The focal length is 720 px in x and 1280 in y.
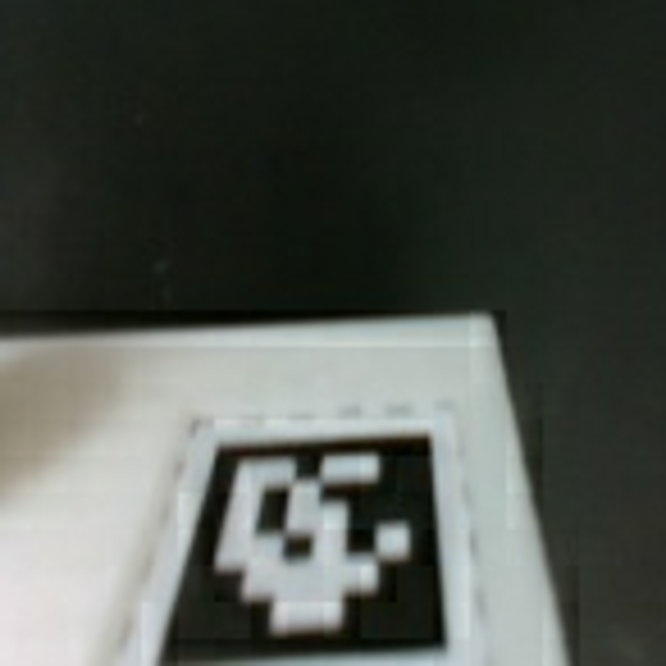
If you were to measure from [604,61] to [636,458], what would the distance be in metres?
0.04

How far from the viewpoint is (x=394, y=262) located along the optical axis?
0.13 metres

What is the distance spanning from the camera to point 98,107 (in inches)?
5.20

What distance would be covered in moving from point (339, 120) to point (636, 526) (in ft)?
0.25

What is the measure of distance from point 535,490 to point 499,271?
2.7 cm

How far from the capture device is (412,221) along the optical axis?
5.20 inches

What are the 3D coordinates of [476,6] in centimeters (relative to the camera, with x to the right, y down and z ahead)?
(2.5, -3.2, 12.3)

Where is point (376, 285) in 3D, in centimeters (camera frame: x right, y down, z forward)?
(0.8, -0.5, 13.5)

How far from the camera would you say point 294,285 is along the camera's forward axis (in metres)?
0.14

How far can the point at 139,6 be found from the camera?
12.8cm

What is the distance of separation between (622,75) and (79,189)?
3.85 inches

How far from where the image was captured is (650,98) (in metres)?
0.12

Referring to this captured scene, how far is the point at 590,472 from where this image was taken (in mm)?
139

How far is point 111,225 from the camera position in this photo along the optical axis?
0.14 meters

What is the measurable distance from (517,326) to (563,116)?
0.077ft

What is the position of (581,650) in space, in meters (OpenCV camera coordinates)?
(0.052, 0.038, 0.147)

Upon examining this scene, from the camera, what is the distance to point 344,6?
0.12 meters
